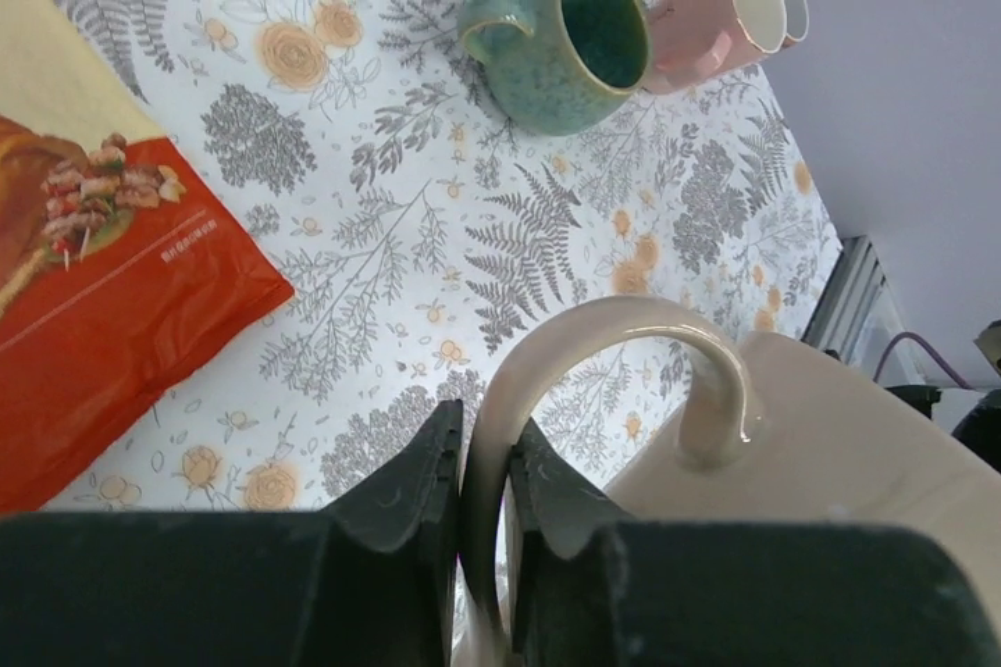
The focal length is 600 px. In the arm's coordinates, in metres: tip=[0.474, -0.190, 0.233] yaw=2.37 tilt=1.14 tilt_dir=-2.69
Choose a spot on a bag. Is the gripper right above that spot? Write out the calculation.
Bag: pixel (22, 278)
Where the gripper would land: (248, 422)
Gap right in the image ≈ -0.102 m
Gap up in the image ≈ 0.060 m
Image right, in the arm's axes = (cos(yaw), sin(yaw)) = (cos(2.37), sin(2.37)) = (-0.717, 0.697)
Image up, in the arm's axes = (-sin(yaw), cos(yaw)) = (-0.697, -0.717)
Move = gap right · image right + gap up · image up = -0.102 · (-0.717, 0.697) + 0.060 · (-0.697, -0.717) = (0.031, -0.114) m
New position = tip + move = (0.474, -0.190) + (0.031, -0.114) = (0.505, -0.304) m
Length of the move = √(0.031² + (-0.114)²) = 0.118 m
Lined up (within 0.02 m)? 0.118 ≥ 0.02, so no
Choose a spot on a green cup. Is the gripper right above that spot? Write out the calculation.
Green cup: pixel (565, 63)
Where the gripper would land: (248, 422)
Gap right in the image ≈ 0.155 m
Gap up in the image ≈ 0.225 m
Image right, in the arm's axes = (cos(yaw), sin(yaw)) = (cos(2.37), sin(2.37)) = (-0.717, 0.697)
Image up, in the arm's axes = (-sin(yaw), cos(yaw)) = (-0.697, -0.717)
Move = gap right · image right + gap up · image up = 0.155 · (-0.717, 0.697) + 0.225 · (-0.697, -0.717) = (-0.268, -0.053) m
New position = tip + move = (0.474, -0.190) + (-0.268, -0.053) = (0.206, -0.243) m
Length of the move = √((-0.268)² + (-0.053)²) = 0.273 m
Lined up (within 0.02 m)? 0.273 ≥ 0.02, so no
